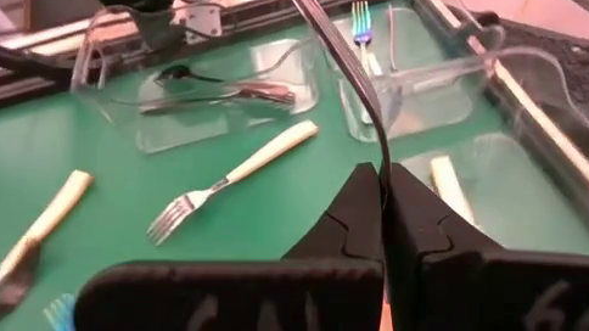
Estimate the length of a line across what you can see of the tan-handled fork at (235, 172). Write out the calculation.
Physical size ≈ 20.4 cm
Endpoints: (147, 235), (309, 120)
Size in the image = √((309 - 147)² + (235 - 120)²) = 199 px
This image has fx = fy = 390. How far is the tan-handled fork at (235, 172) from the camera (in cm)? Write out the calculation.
Distance = focal length · physical size / size in the image = 390 · 20.4 / 199 = 40.0 cm
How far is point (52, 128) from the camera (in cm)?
50.7
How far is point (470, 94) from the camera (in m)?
0.47
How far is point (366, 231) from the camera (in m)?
0.07
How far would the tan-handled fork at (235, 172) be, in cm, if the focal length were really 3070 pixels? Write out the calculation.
Distance = focal length · physical size / size in the image = 3070 · 20.4 / 199 = 314.7 cm
